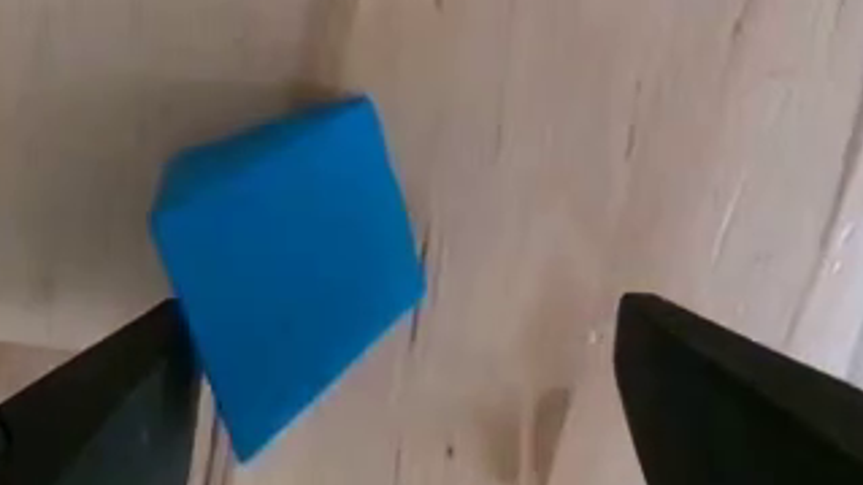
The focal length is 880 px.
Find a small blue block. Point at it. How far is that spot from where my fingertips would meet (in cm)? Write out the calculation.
Where the fingertips would meet: pixel (420, 330), depth ~ 10.9 cm
Small blue block: pixel (280, 218), depth ~ 10.2 cm
Forward = object depth - fingertip depth = 10.2 - 10.9 = -0.7 cm
Right of the fingertips ~ -1.7 cm
Down from the fingertips ~ -1.4 cm
Straight-line distance = sqrt(forward**2 + right**2 + down**2) = sqrt((-0.7)**2 + (-1.7)**2 + (-1.4)**2) = 2.3 cm
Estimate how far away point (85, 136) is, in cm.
11.3
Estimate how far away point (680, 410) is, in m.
0.090
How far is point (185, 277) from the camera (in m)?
0.095
